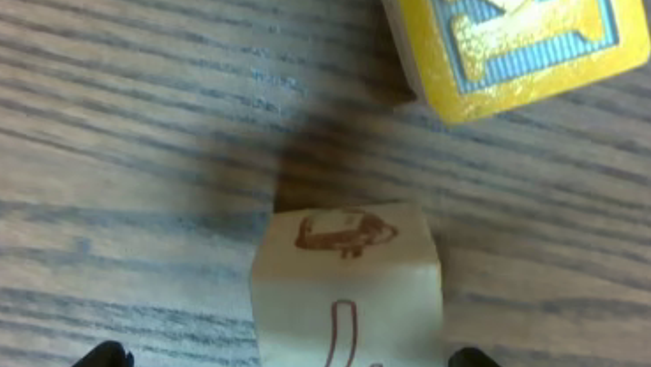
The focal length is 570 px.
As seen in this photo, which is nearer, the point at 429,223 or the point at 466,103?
the point at 466,103

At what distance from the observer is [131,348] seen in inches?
5.11

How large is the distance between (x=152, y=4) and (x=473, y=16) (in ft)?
0.205

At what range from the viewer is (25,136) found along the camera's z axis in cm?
11.6

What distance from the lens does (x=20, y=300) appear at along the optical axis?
127mm

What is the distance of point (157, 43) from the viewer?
4.33 inches

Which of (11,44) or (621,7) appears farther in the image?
(11,44)

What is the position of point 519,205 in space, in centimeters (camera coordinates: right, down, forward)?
(3.9, 0.4, 11.7)

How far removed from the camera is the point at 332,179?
0.382ft

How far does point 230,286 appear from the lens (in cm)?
12.4

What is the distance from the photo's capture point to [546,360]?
4.97 inches

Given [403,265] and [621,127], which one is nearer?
[403,265]

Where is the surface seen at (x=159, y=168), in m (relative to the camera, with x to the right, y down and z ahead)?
(-0.034, -0.003, 0.117)

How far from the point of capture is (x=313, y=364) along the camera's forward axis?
0.308ft

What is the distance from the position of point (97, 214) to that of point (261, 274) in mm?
47

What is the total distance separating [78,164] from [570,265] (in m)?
0.104

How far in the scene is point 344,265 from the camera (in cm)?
9.3

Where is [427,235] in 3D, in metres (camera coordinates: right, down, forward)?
(0.018, 0.009, 0.100)

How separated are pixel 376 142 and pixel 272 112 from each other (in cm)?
2.1

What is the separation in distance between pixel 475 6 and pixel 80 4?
76 mm

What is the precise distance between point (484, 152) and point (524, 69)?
3.6cm
